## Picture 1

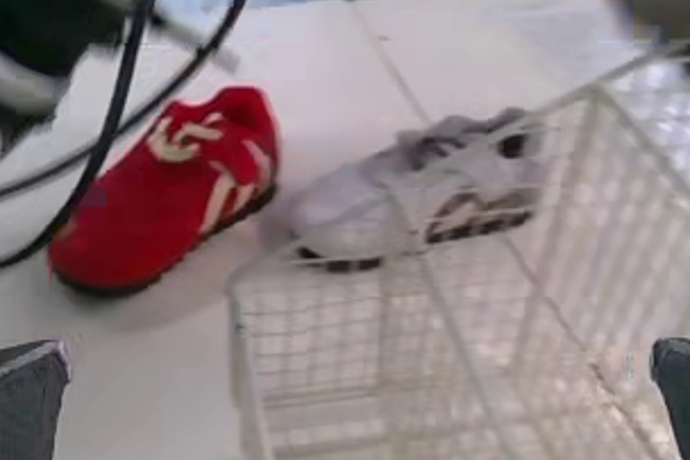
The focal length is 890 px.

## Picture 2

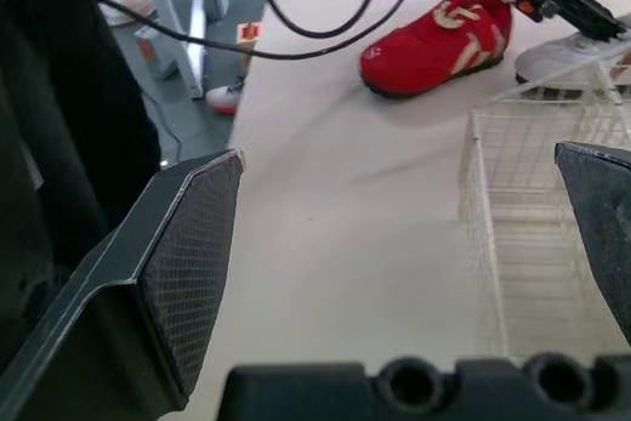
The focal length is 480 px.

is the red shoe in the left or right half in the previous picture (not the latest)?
left
